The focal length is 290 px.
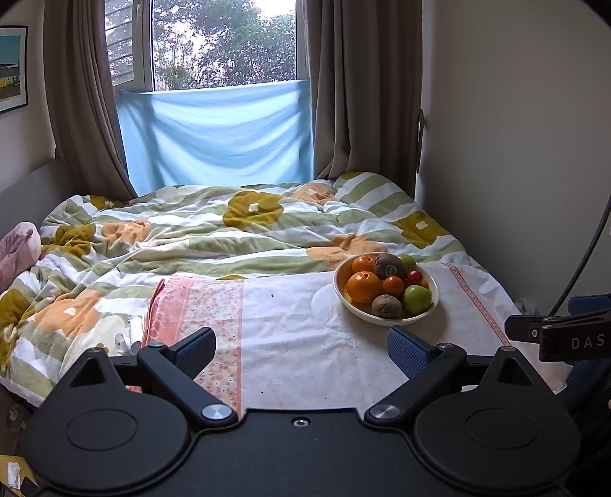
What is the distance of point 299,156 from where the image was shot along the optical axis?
5.350 ft

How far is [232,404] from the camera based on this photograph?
345mm

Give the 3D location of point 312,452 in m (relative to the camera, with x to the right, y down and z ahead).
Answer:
(0.002, 0.039, 0.050)

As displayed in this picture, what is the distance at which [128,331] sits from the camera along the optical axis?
0.672 m

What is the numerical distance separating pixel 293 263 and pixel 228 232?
1.064 ft

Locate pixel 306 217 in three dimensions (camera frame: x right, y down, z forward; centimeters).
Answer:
(2.1, -18.2, 106.9)

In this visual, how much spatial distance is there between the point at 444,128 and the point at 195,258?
51.35 inches

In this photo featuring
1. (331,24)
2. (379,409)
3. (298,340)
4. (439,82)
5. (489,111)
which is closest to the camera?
(379,409)

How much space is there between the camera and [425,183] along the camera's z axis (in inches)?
57.74

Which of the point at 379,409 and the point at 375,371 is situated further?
the point at 375,371

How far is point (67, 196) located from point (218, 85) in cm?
108.5

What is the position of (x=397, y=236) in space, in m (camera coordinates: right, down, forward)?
(0.356, -0.108, 1.009)

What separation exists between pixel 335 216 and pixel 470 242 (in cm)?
65.9

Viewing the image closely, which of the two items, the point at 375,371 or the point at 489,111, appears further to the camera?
the point at 489,111

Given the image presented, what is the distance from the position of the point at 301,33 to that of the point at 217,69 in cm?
52.1

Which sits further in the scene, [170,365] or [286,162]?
[286,162]

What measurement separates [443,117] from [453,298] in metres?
1.132

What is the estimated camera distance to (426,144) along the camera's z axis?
1.376 metres

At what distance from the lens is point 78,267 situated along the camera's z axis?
0.855m

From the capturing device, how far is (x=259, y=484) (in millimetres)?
41

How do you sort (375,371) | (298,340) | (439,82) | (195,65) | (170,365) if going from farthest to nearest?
(195,65) → (439,82) → (298,340) → (375,371) → (170,365)

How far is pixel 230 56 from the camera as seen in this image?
49.70 inches

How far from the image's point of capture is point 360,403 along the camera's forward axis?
1.135 feet
